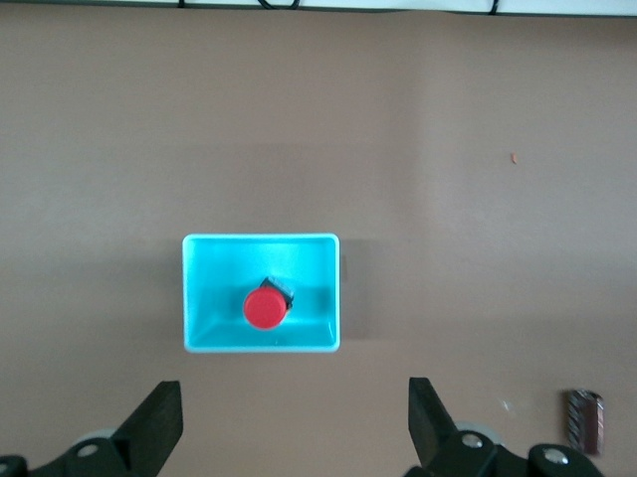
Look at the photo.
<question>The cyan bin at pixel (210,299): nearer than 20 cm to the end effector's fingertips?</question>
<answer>no</answer>
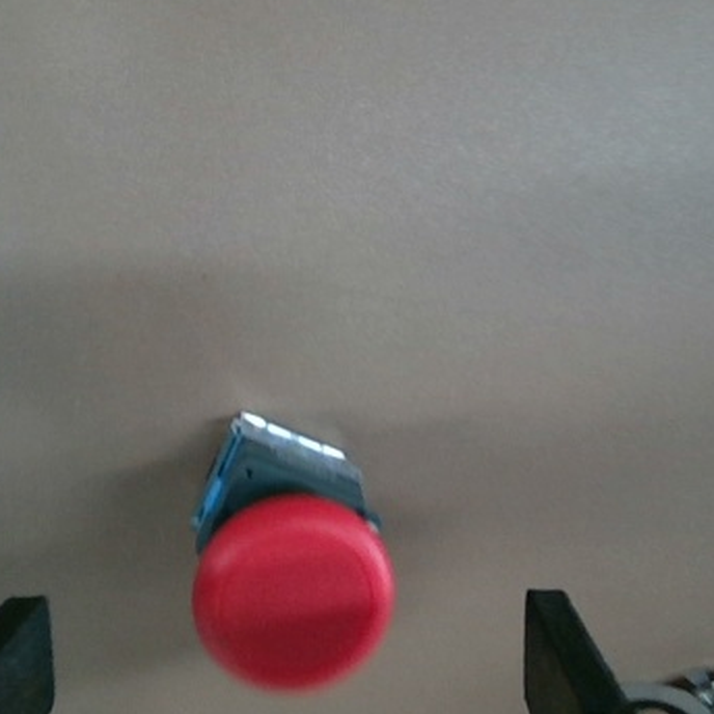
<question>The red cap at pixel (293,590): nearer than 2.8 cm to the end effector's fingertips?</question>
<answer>yes</answer>
